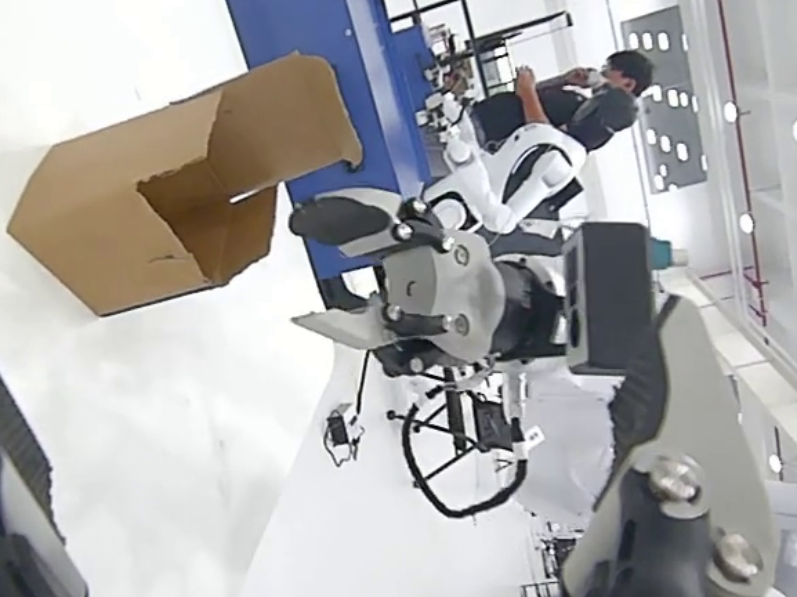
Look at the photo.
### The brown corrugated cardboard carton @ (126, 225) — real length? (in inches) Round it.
It's 7 in long.

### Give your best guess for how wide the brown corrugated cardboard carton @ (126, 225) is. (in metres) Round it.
Close to 0.10 m.

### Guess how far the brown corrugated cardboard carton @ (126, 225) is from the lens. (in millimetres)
The camera is 338 mm from the brown corrugated cardboard carton @ (126, 225).

